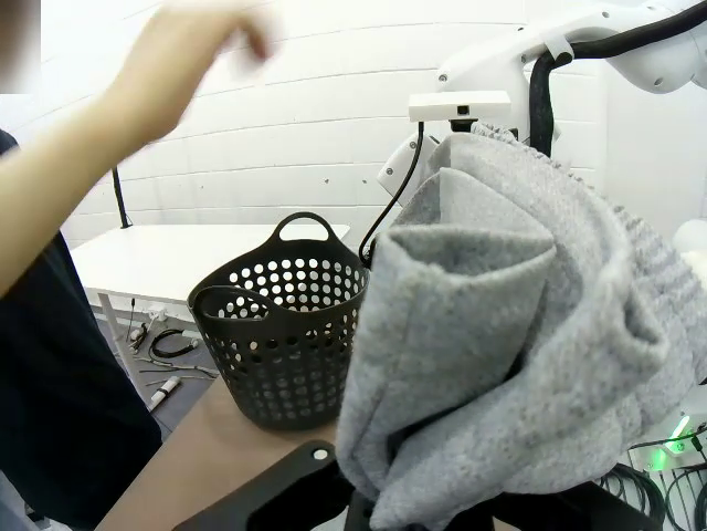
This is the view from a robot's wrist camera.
Input: What depth would a depth sensor at the camera report for pixel 76,20?
A. 79cm
B. 170cm
C. 116cm
Output: B.
Input: How far off is pixel 106,48 from whoever took this picture?
A. 93cm
B. 639cm
C. 336cm
D. 177cm
Output: D.
Input: Tell me which of pixel 697,242 and pixel 475,378 is more distant from the lens.
A. pixel 475,378
B. pixel 697,242
Output: B.
